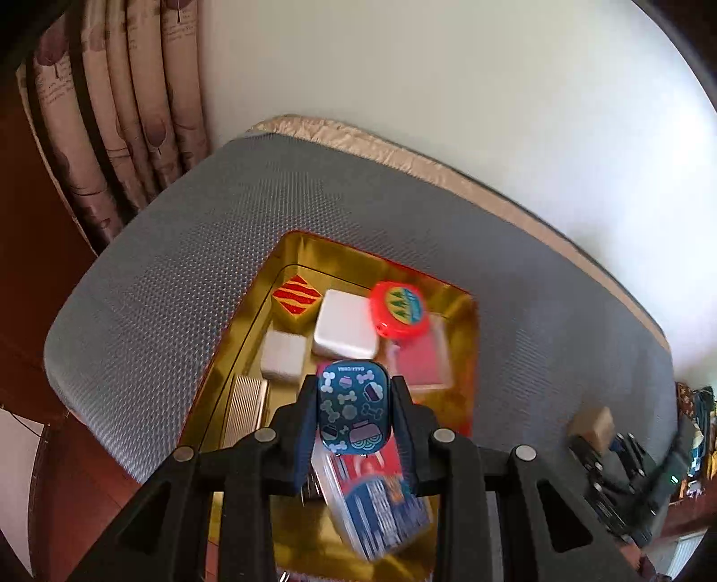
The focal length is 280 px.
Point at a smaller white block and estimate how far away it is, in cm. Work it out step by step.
Location: (283, 356)
Endpoints: (279, 380), (286, 333)
Size in the image = sqrt((286 - 279)^2 + (380 - 333)^2) = 48 px
True size ≈ 3.5 cm
Distance from the camera = focal length * true size / size in the image = 280 * 3.5 / 48 = 20.4 cm
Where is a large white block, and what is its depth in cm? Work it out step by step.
Location: (344, 330)
Endpoints: (316, 320), (378, 334)
Size in the image = sqrt((378 - 316)^2 + (334 - 320)^2) = 64 px
True size ≈ 4.9 cm
Distance from the camera = focal length * true size / size in the image = 280 * 4.9 / 64 = 21.4 cm
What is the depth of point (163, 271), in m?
0.24
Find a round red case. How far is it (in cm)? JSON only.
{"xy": [399, 309], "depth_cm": 21.0}
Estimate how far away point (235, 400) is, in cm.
17.3
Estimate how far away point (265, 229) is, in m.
0.29
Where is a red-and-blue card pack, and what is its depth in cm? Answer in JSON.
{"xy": [381, 497], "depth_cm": 13.3}
